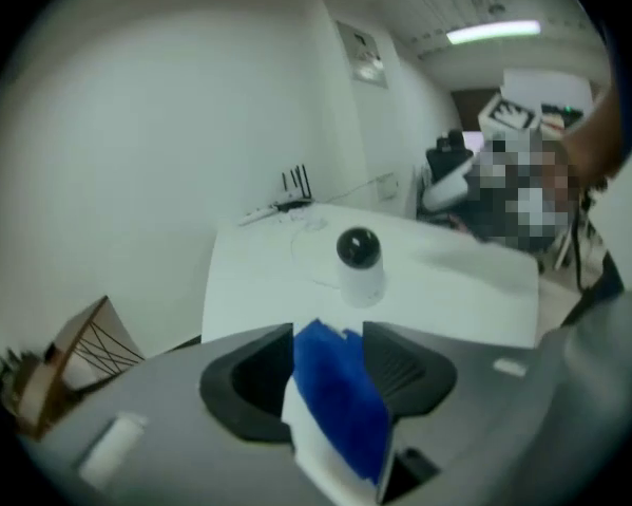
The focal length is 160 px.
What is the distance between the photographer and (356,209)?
629 mm

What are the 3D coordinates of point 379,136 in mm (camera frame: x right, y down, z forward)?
(498, -921, 1029)

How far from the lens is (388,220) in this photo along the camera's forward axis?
0.467 m

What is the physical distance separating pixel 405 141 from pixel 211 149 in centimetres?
163.6

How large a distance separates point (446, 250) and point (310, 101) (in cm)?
126.7

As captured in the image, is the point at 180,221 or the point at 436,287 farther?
the point at 180,221

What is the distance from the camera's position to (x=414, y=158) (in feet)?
4.540

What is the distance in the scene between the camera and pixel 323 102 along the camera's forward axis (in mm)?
909

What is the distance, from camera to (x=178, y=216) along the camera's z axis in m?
0.730

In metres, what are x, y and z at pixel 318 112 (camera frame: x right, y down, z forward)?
(0.007, -1.025, 0.925)

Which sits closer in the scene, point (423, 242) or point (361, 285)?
point (361, 285)

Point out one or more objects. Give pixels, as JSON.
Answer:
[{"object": "black antenna router", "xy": [294, 182]}]

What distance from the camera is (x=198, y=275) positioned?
0.887 meters

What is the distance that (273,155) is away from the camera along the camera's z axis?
0.904 meters

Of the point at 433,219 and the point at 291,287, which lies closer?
the point at 291,287

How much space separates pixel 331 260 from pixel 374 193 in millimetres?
1046

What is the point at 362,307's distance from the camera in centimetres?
22.5

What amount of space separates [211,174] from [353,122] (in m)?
1.005
